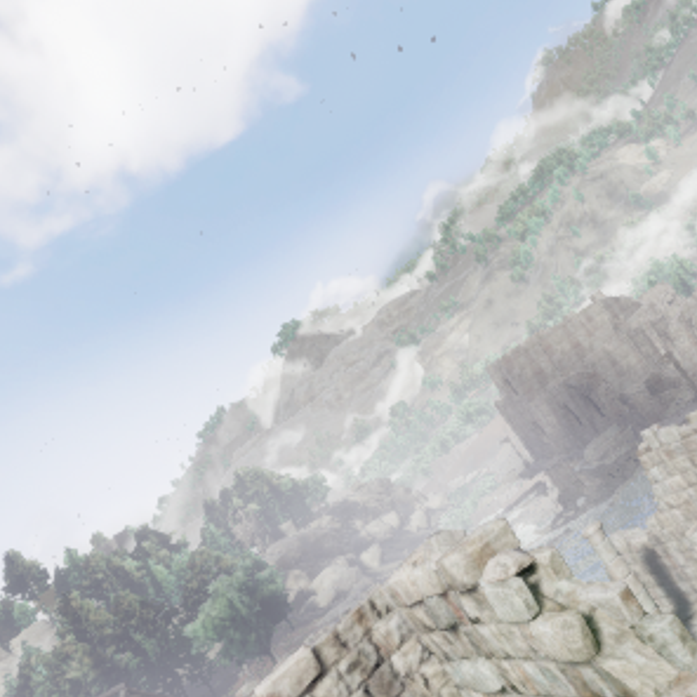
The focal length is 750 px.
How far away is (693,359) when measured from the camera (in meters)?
63.7

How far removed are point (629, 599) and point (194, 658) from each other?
79.6 metres

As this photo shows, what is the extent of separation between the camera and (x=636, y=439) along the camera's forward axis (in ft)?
201

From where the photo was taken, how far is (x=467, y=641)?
8519 mm

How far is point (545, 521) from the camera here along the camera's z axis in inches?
2385

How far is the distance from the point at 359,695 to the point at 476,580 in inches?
119

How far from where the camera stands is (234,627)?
6501 centimetres

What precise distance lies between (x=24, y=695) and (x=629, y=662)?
81351mm

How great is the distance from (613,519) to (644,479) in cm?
345

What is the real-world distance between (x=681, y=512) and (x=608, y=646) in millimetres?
14454

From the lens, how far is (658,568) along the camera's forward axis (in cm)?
2108

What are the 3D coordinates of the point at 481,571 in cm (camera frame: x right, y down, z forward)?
(140, 230, 762)

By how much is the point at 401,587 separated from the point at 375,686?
1.49m

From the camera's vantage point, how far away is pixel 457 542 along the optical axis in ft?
27.1

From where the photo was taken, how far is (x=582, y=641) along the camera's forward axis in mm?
6378

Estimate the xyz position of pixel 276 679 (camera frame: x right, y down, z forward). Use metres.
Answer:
(-0.82, 4.04, 9.27)

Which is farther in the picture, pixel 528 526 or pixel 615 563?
pixel 528 526

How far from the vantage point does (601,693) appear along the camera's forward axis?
21.5ft

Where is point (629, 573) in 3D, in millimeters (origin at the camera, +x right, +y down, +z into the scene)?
(7108, 5662, 18221)
